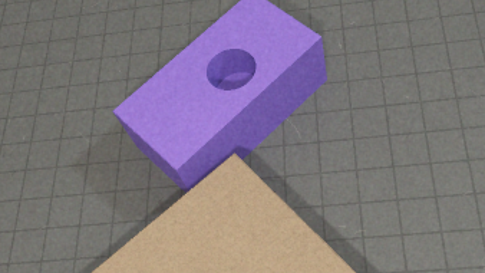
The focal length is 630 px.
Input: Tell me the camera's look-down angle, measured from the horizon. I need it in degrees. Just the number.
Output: 58
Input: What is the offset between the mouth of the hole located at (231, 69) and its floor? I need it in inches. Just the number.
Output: 0.8
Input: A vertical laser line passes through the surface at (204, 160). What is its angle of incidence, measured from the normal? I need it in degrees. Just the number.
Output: 90
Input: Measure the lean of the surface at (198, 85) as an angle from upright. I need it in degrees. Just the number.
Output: 90
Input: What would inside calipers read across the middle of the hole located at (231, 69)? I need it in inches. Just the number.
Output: 1.1
